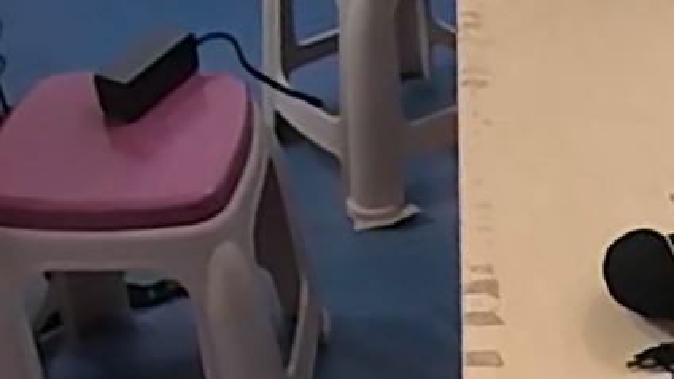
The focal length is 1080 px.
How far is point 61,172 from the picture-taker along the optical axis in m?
1.428

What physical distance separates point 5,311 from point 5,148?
0.246 metres

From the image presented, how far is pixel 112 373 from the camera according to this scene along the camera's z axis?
1.667m

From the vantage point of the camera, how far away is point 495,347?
1.796 ft

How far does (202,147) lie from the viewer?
1.361 m

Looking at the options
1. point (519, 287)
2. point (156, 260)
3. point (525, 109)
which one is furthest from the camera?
point (156, 260)

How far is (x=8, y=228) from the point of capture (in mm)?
1231

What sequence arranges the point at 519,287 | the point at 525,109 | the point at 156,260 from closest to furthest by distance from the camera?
the point at 519,287
the point at 525,109
the point at 156,260

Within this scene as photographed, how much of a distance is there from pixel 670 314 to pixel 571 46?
1.021 feet

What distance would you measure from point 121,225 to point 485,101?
584mm

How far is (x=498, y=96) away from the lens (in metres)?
0.745

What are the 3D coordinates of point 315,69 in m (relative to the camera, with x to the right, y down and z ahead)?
(-0.037, -0.222, 2.037)

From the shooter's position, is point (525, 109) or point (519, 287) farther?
point (525, 109)

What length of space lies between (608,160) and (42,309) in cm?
128.2

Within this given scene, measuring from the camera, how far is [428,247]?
172.8 centimetres

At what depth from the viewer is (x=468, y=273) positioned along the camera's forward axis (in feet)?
1.953

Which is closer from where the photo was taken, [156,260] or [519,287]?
[519,287]

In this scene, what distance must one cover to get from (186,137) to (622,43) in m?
0.701

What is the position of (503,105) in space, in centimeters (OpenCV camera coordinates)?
(11.4, -5.7, 73.3)

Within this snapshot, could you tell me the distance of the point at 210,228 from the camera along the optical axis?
1207 mm

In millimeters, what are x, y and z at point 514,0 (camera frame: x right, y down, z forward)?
(141, -150, 854)

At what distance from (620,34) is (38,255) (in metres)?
0.726
